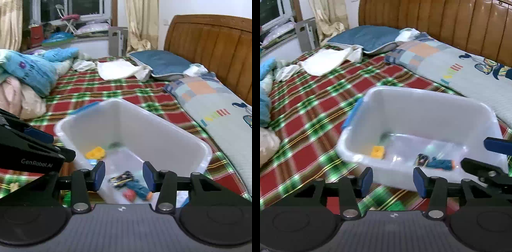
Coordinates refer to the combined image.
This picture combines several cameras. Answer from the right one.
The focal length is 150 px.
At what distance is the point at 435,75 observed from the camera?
0.54 meters

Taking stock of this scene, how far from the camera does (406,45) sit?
0.68 m

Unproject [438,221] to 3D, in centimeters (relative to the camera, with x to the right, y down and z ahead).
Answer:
(2.3, 4.2, 5.0)

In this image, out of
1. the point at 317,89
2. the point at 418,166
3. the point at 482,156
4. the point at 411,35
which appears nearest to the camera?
the point at 482,156

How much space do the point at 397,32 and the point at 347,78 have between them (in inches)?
20.42

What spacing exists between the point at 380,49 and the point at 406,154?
67.4 centimetres

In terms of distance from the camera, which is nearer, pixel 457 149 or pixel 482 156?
pixel 482 156

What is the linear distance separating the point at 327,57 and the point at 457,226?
3.405ft

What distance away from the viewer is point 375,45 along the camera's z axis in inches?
30.15

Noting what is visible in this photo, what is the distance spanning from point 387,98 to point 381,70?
380 millimetres

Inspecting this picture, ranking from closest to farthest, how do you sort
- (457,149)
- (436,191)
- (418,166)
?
(436,191) < (418,166) < (457,149)

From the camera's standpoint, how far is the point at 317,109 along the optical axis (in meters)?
0.50

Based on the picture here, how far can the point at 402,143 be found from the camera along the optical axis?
37.5cm

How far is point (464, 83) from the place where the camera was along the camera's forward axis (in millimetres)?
479

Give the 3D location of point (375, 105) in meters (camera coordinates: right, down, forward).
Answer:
(-0.022, -0.046, 0.317)

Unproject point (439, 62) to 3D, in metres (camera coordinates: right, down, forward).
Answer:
(0.231, -0.284, 0.559)

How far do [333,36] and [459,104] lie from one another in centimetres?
153.8

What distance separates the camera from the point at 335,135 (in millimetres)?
412

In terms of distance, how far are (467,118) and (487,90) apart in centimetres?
27.1

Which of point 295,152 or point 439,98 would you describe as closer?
point 439,98

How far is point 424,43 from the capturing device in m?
0.66

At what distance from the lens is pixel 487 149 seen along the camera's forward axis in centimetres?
15.5
